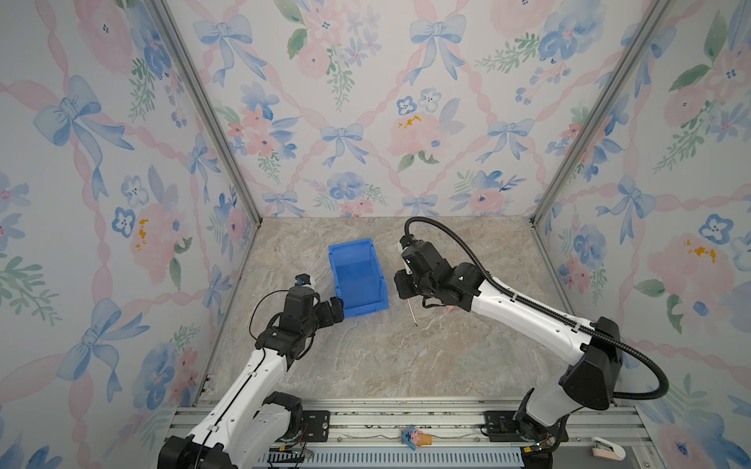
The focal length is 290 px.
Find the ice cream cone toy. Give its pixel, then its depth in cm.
(415, 439), 71.0 cm
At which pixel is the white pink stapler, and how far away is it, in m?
(602, 448), 0.711 m
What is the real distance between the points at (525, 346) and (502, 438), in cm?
27.7
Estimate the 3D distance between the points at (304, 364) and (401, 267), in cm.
46.0
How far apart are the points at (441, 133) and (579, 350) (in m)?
0.777
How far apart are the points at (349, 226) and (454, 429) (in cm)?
78.8
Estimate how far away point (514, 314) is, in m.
0.488
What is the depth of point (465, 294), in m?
0.525
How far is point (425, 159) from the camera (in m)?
1.048
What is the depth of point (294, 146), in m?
1.004
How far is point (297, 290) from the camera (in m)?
0.657
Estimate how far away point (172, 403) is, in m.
0.767
